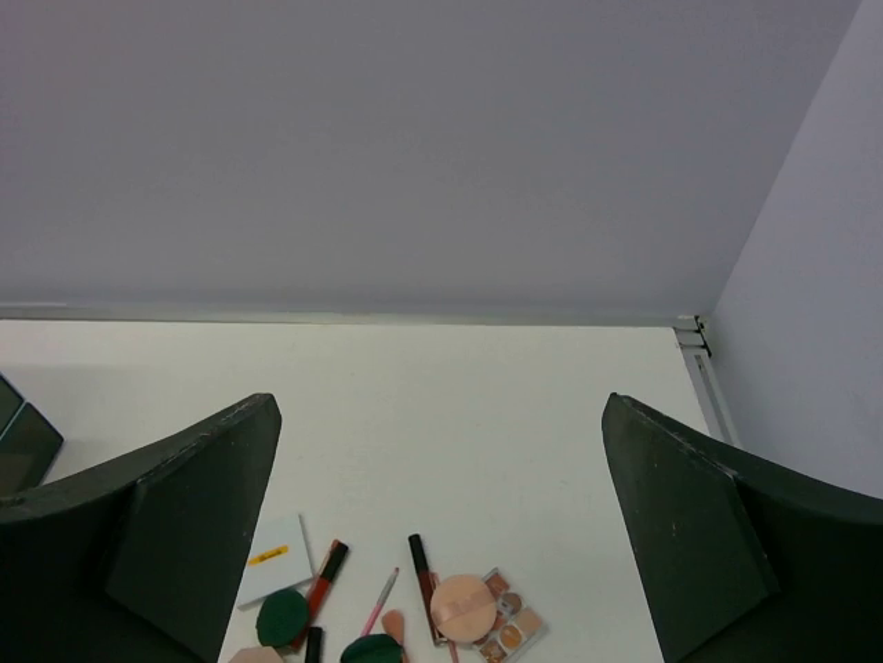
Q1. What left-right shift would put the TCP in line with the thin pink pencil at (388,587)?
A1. Left 47 millimetres

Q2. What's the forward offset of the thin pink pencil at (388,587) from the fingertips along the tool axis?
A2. 74 millimetres

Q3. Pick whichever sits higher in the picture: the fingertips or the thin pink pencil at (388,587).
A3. The fingertips

